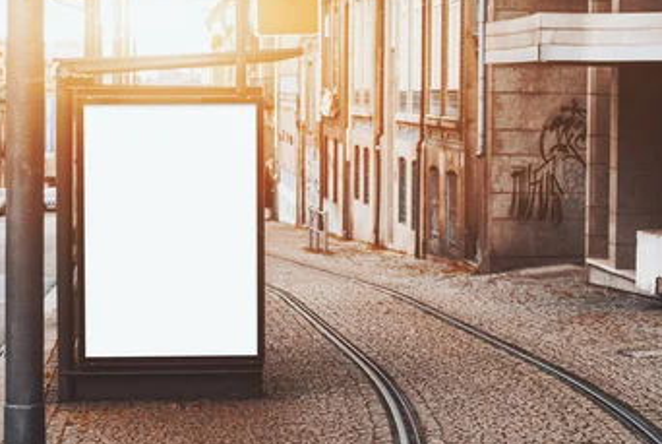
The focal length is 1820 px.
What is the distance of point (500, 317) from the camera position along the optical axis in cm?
2101

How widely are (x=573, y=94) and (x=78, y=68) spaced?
1717 cm

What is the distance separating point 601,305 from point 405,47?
1922 cm

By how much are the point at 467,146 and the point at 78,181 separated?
2001cm

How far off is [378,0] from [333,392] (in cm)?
3167

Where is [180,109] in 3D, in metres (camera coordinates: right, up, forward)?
(-1.07, 0.80, 12.94)

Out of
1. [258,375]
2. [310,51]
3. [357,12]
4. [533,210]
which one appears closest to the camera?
[258,375]

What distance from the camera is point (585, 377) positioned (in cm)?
1502

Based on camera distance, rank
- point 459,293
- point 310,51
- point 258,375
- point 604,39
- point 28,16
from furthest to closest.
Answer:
1. point 310,51
2. point 459,293
3. point 604,39
4. point 258,375
5. point 28,16

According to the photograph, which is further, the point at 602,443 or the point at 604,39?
the point at 604,39

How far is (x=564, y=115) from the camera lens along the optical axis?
29.3 metres

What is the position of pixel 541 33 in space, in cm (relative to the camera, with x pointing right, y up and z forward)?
(244, 218, 2120)

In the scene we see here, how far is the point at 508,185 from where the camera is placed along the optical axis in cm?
2944

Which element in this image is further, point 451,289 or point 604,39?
point 451,289

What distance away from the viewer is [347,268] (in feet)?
109

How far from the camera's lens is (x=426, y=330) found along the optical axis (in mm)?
19372

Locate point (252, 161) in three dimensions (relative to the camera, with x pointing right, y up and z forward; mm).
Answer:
(-566, 433, 13102)

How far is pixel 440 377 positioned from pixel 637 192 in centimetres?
1000

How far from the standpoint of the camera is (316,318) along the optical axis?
67.8 ft

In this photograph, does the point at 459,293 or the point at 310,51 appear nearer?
the point at 459,293

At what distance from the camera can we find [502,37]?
22.7 metres

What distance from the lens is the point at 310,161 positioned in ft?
133

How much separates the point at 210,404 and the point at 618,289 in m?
11.8
